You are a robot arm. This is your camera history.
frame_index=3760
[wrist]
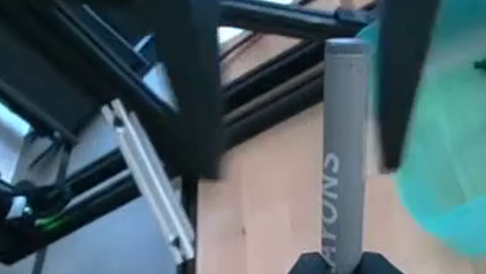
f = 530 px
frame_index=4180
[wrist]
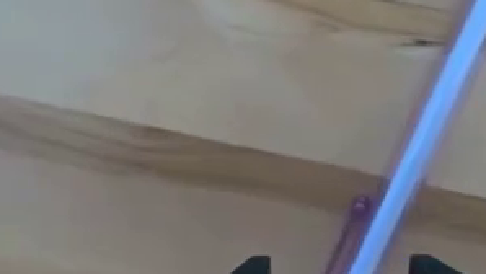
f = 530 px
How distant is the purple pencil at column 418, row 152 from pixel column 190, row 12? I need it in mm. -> Between pixel column 190, row 12 and the purple pencil at column 418, row 152, the distance is 68 millimeters.
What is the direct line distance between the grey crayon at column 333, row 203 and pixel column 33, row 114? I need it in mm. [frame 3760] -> A string stretched from the grey crayon at column 333, row 203 to pixel column 33, row 114 would measure 2888 millimeters.
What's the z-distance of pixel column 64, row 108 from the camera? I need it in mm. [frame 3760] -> Seen from the camera, pixel column 64, row 108 lies at a depth of 2811 millimeters.
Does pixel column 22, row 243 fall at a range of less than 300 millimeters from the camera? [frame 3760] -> No
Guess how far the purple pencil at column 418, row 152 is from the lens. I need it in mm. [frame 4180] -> As far as I can tell, the purple pencil at column 418, row 152 is 135 millimeters from the camera.
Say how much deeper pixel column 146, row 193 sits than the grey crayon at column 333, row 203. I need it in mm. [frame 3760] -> Pixel column 146, row 193 is farther from the camera than the grey crayon at column 333, row 203 by 382 millimeters.
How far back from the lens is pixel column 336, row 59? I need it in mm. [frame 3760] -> Pixel column 336, row 59 is at a depth of 91 millimeters.
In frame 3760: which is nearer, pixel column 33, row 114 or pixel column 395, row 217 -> From the camera's viewpoint, the closer of pixel column 33, row 114 and pixel column 395, row 217 is pixel column 395, row 217.
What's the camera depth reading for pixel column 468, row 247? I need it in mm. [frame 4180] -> Pixel column 468, row 247 has a depth from the camera of 139 millimeters.
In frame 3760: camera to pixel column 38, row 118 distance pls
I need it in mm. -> The range from the camera to pixel column 38, row 118 is 2781 millimeters.
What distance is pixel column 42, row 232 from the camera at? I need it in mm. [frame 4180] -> Looking through the camera, pixel column 42, row 232 is about 145 millimeters away.
